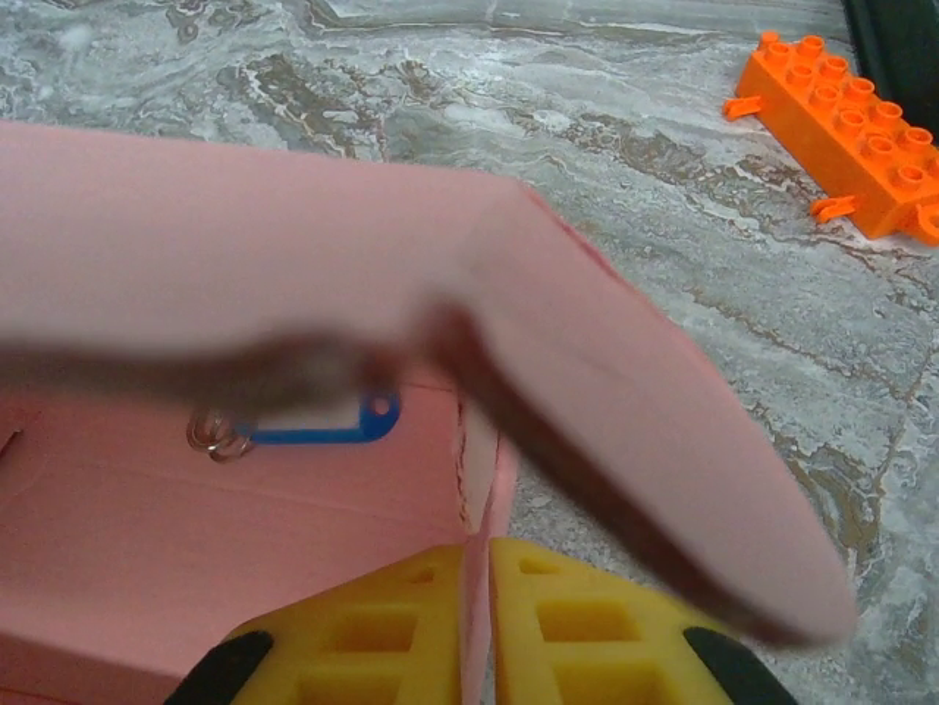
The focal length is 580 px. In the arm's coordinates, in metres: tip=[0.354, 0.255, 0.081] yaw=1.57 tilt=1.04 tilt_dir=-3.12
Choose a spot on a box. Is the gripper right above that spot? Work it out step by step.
Box: at (134, 558)
Spot straight below the gripper: (486, 631)
Gap right in the picture ≈ -0.095 m
Gap up in the picture ≈ 0.018 m
Picture right, in the arm's axes = (cos(yaw), sin(yaw)) = (cos(1.57), sin(1.57)) = (0.001, 1.000)
Picture up, in the arm's axes = (-sin(yaw), cos(yaw)) = (-1.000, 0.001)
Move = gap right × picture right + gap up × picture up = -0.095 × (0.001, 1.000) + 0.018 × (-1.000, 0.001) = (-0.018, -0.095) m
Target = tip + move = (0.354, 0.255) + (-0.018, -0.095) = (0.336, 0.160) m
Length of the move = √((-0.018)² + (-0.095)²) = 0.097 m
Lined up (within 0.02 m)? 0.097 ≥ 0.02, so no
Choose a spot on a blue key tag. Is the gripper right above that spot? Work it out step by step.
Blue key tag: at (317, 426)
Spot straight below the gripper: (486, 631)
Gap right in the picture ≈ -0.049 m
Gap up in the picture ≈ 0.055 m
Picture right, in the arm's axes = (cos(yaw), sin(yaw)) = (cos(1.57), sin(1.57)) = (0.001, 1.000)
Picture up, in the arm's axes = (-sin(yaw), cos(yaw)) = (-1.000, 0.001)
Move = gap right × picture right + gap up × picture up = -0.049 × (0.001, 1.000) + 0.055 × (-1.000, 0.001) = (-0.055, -0.049) m
Target = tip + move = (0.354, 0.255) + (-0.055, -0.049) = (0.299, 0.206) m
Length of the move = √((-0.055)² + (-0.049)²) = 0.074 m
Lined up (within 0.02 m)? 0.074 ≥ 0.02, so no
